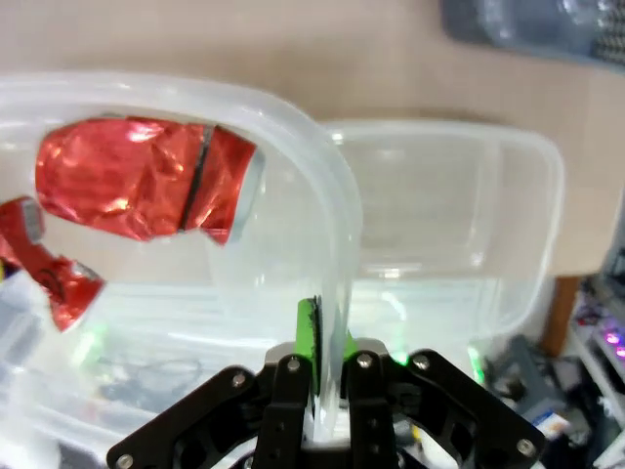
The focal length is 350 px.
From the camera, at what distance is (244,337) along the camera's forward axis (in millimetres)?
486

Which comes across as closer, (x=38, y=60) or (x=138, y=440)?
(x=138, y=440)

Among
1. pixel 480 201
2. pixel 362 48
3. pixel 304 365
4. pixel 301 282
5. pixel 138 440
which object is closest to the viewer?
pixel 138 440

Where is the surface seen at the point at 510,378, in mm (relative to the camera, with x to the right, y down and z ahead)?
(1055, 733, 1599)

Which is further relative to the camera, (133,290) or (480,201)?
(133,290)

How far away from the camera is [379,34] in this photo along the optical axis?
304 millimetres

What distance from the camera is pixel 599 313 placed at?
4.915 ft

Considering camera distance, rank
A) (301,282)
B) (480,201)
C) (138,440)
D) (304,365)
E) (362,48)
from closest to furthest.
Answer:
(138,440) → (304,365) → (362,48) → (480,201) → (301,282)

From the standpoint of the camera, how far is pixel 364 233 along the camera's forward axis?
0.406 meters

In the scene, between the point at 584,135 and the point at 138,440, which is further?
the point at 584,135

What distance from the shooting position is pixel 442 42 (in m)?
0.302

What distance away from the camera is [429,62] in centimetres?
31.3

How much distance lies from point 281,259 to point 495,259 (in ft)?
0.891

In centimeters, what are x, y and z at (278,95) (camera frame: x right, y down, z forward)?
(-3.5, -14.8, 33.8)

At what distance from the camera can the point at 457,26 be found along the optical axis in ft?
0.957

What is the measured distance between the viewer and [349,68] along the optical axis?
32.2 cm

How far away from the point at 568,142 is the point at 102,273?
647 mm

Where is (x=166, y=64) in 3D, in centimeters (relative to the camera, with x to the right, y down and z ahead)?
(-15.6, -18.8, 32.3)

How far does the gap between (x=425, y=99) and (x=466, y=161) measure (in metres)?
0.083

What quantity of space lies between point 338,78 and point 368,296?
0.265m

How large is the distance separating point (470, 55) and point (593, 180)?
237 mm

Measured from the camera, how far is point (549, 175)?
1.173ft

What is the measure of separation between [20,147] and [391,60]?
1.609 ft
